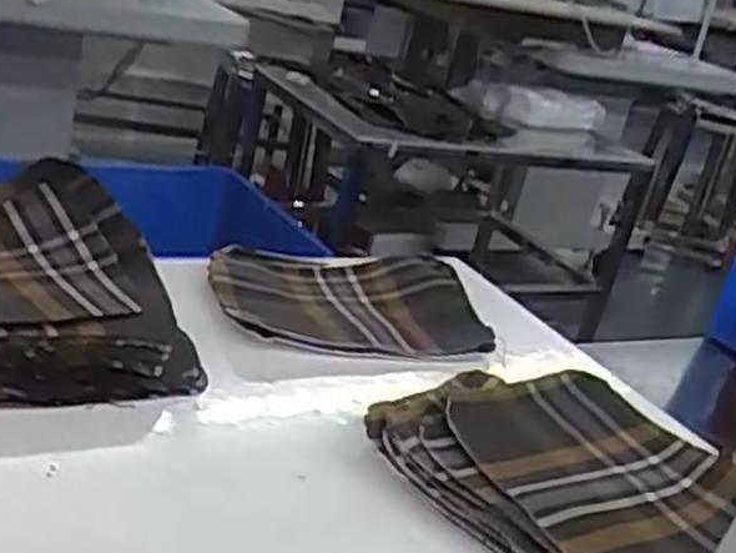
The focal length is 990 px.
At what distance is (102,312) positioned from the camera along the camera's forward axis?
1.816 ft

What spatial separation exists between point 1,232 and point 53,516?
20.8 cm

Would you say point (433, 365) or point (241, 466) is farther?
point (433, 365)

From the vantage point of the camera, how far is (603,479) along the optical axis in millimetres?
548

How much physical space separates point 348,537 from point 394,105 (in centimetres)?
143.7

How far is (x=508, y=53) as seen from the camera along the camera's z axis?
7.454 ft

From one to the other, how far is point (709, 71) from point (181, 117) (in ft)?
4.767

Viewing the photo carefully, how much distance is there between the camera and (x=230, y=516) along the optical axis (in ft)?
1.600

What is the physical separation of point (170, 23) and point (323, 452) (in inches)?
43.20

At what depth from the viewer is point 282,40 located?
2.278m

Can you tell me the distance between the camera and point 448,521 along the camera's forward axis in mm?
504

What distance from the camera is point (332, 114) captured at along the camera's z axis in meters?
1.846

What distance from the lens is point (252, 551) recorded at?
471mm

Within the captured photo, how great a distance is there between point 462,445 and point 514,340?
28.7cm

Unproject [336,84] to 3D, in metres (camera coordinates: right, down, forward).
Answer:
(-0.062, -0.371, 1.933)

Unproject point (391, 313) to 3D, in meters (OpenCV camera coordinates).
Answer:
(0.017, 0.028, 0.747)

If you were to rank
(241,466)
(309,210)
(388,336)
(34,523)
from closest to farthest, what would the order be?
(34,523) → (241,466) → (388,336) → (309,210)

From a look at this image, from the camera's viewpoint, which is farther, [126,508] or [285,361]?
[285,361]

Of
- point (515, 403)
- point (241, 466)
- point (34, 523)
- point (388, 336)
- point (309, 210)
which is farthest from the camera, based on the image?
point (309, 210)

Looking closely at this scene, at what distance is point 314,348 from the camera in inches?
25.45

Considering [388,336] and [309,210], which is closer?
[388,336]

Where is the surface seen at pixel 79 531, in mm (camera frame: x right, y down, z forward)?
(-137, 121, 467)

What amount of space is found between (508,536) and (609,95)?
2098 millimetres
